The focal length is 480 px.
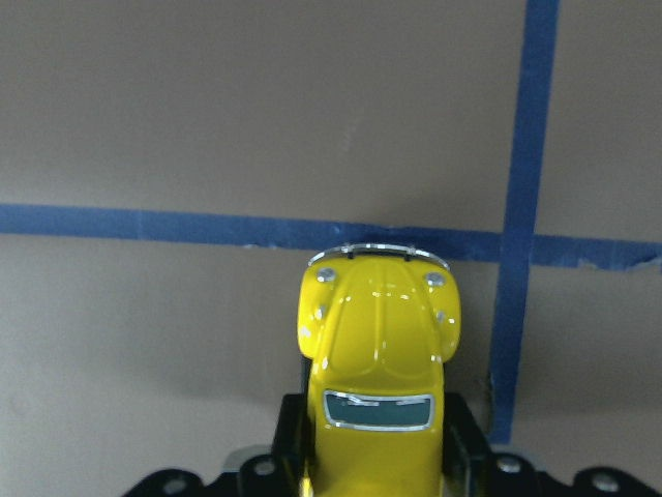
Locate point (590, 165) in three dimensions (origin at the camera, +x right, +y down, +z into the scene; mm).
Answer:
(81, -27, 151)

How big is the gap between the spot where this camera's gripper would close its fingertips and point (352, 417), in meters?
0.041

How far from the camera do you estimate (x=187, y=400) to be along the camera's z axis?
0.541 ft

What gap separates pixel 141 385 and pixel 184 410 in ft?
0.056

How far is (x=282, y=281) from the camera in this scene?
158 mm

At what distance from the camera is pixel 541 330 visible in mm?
158

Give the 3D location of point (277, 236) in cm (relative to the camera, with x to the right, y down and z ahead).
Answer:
(-1.8, -0.4, 15.6)

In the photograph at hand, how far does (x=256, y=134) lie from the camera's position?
0.498 feet

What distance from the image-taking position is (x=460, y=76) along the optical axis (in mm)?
148

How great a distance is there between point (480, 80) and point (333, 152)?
0.050 metres

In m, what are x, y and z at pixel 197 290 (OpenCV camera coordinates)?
(-0.045, 0.013, 0.159)

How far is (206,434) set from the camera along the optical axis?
0.166 meters

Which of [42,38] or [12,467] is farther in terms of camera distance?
[12,467]

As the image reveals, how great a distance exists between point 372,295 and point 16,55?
13.4 cm

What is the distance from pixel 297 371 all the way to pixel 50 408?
8.8 cm

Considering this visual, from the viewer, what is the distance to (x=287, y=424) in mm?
134

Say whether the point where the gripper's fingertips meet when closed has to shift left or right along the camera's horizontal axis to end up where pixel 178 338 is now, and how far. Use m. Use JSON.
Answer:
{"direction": "left", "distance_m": 0.065}

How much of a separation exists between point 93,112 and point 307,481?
0.129 m

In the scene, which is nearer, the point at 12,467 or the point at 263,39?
the point at 263,39

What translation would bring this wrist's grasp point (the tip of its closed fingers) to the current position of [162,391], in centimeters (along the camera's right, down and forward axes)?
(-7.1, -0.9, 0.4)

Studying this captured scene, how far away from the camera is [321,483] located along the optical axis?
12.5 cm

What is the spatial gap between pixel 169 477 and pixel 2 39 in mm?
142

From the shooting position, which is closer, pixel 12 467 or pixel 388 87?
pixel 388 87

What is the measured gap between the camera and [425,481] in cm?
12.4

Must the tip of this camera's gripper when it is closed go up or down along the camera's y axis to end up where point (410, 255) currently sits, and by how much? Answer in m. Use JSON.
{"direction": "up", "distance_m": 0.056}
